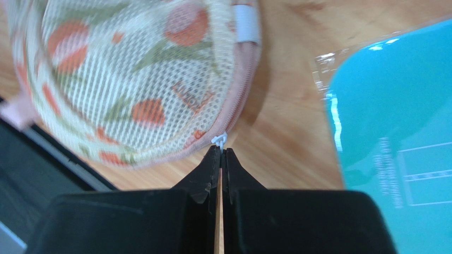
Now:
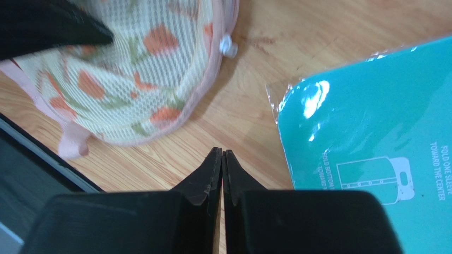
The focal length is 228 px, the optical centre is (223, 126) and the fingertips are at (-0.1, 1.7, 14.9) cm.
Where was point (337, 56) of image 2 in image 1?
[403, 20]
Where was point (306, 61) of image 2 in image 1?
[362, 28]
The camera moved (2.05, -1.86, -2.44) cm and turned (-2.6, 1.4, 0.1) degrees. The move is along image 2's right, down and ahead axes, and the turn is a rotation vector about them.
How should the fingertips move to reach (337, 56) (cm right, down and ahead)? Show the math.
Same point in image 1: (403, 20)
Lens distortion: small
Without the rotation = (403, 20) rotated by (2.6, -1.4, -0.1) degrees = (398, 9)
Disparity in x = 398 - 337 = 61 px
Pixels from centre = 398 - 223 = 175 px
Depth = (focal length * move right - pixels from centre * move ahead) / disparity = (228 * 2.05 - 175 * (-2.44)) / 61 = (467.4 - (-427)) / 61 = 894.4 / 61 = 14.7 cm
Right of the camera: about 7.5 cm
Down from the camera: about -4.5 cm
Offset = (right, down, depth) - fingertips = (7.5, -4.5, 14.7) - (-0.1, 1.7, 14.9) = (7.6, -6.2, -0.2) cm
Between the fingers? no
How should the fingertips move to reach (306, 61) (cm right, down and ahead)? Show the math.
Same point in image 1: (362, 28)
Lens distortion: small
Without the rotation = (362, 28) rotated by (2.6, -1.4, -0.1) degrees = (357, 17)
Disparity in x = 357 - 306 = 51 px
Pixels from centre = 357 - 223 = 134 px
Depth = (focal length * move right - pixels from centre * move ahead) / disparity = (228 * 2.05 - 134 * (-2.44)) / 51 = (467.4 - (-326.96)) / 51 = 794.36 / 51 = 15.6 cm
Right of the camera = (x - centre x) * depth / focal length = (306 - 223) * 15.6 / 228 = 5.7 cm
Down from the camera = (y - centre y) * depth / focal length = (61 - 126) * 15.6 / 228 = -4.4 cm
Offset = (right, down, depth) - fingertips = (5.7, -4.4, 15.6) - (-0.1, 1.7, 14.9) = (5.8, -6.1, 0.7) cm
Between the fingers? no
